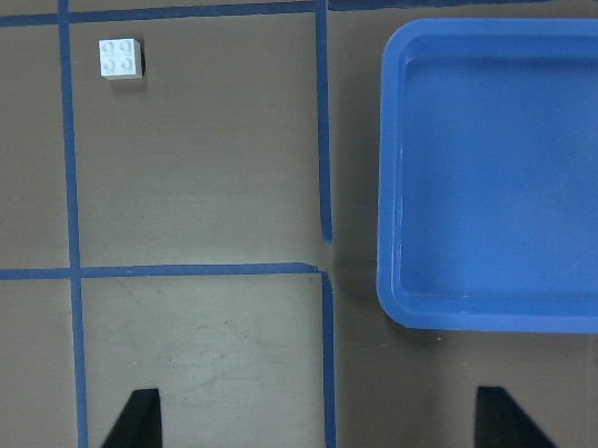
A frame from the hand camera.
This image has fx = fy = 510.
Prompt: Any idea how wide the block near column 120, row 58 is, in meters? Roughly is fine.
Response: 0.04 m

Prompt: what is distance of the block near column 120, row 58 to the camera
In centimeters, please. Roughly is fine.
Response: 47 cm

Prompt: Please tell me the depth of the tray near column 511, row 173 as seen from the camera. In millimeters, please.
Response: 465 mm

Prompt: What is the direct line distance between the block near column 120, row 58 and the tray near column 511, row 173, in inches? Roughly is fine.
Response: 15 in

